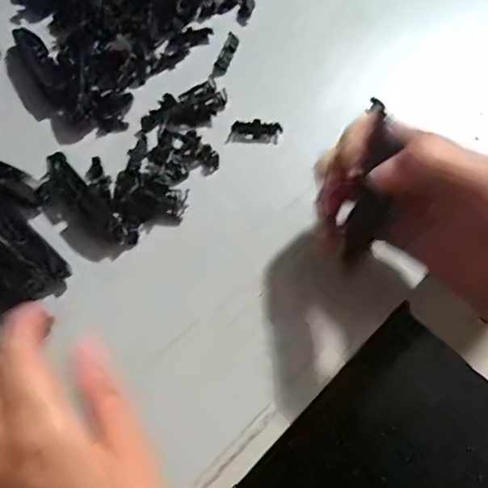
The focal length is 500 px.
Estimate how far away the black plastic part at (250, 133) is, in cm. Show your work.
Endpoints: (230, 130), (283, 131)
True span ≈ 3.8 cm
Span in pixels = √((283 - 230)² + (131 - 130)²) = 53 px
Distance from the camera = focal length × true span / span in pixels = 500 × 3.8 / 53 = 35.8 cm
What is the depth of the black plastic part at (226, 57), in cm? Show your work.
Endpoints: (235, 34), (214, 78)
True span ≈ 3.7 cm
Span in pixels = √((235 - 214)² + (78 - 34)²) = 49 px
Distance from the camera = focal length × true span / span in pixels = 500 × 3.7 / 49 = 37.8 cm
